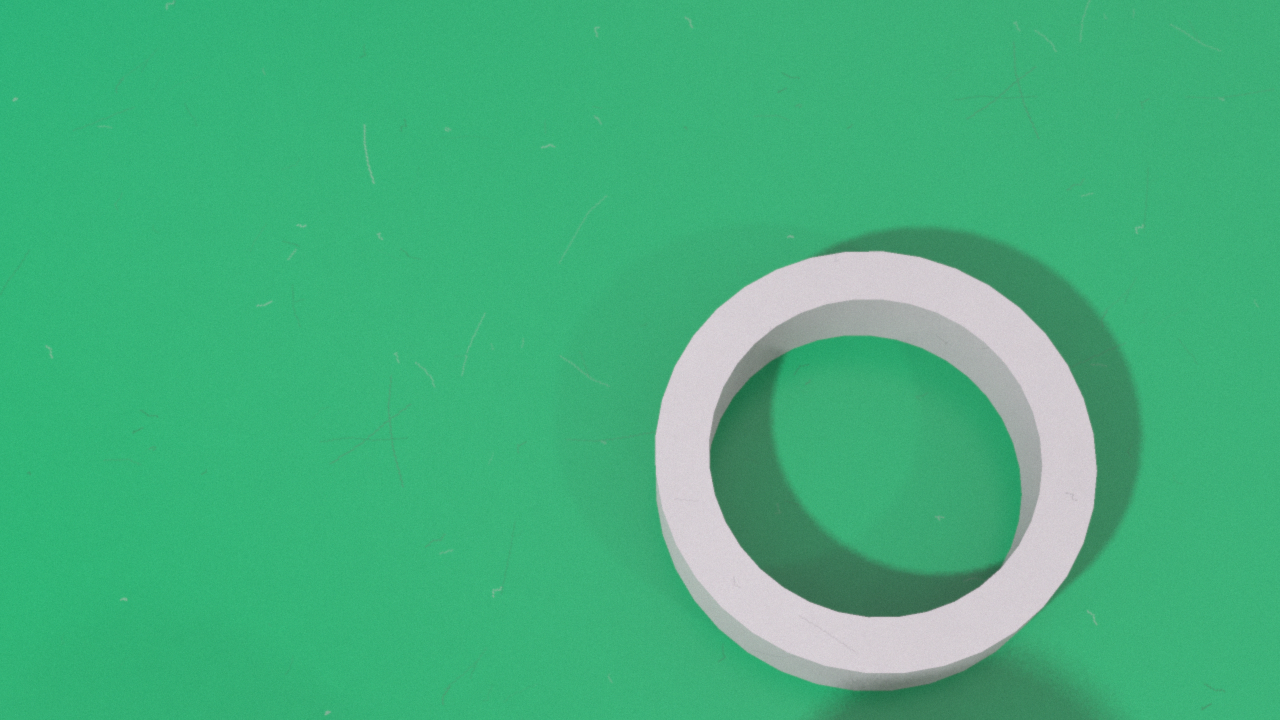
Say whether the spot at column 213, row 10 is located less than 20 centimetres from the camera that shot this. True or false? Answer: false
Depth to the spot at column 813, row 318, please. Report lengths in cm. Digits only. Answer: 41.0
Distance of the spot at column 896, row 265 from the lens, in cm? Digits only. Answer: 40.7
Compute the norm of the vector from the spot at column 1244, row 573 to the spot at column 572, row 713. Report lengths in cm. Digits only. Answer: 16.2
